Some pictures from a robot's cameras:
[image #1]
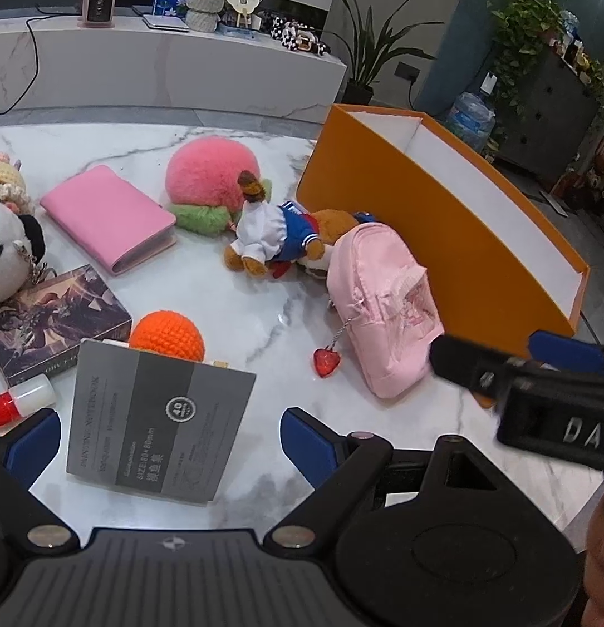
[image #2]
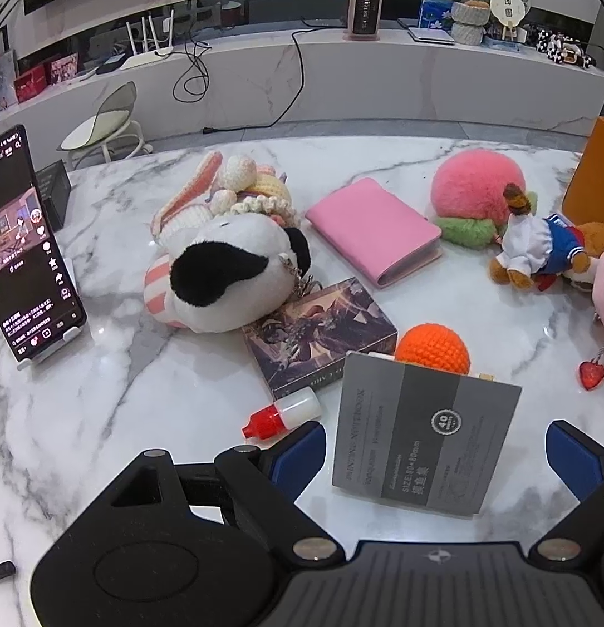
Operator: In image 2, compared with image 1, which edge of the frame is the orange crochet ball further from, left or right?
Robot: left
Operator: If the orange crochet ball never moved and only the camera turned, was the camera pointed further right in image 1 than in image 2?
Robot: yes
